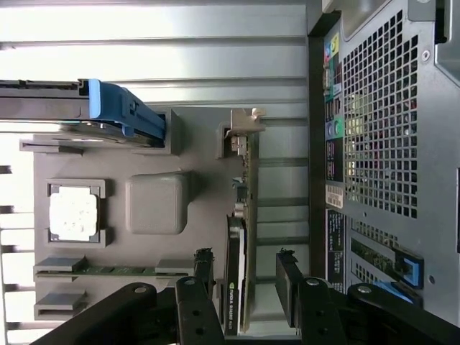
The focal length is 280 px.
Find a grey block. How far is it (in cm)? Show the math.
Pixel: (154, 203)
Edge pixels: (126, 203), (188, 203)
Span in the image = 188 − 126 = 62 px
Physical span ≈ 3.0 cm
Depth = focal length × physical span / span in the image = 280 × 3.0 / 62 = 13.5 cm
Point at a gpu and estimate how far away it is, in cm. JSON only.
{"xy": [239, 244], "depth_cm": 20.3}
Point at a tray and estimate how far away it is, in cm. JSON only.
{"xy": [194, 152], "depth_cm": 27.5}
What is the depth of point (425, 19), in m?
0.13
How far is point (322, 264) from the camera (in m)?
0.27
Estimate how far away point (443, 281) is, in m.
0.12
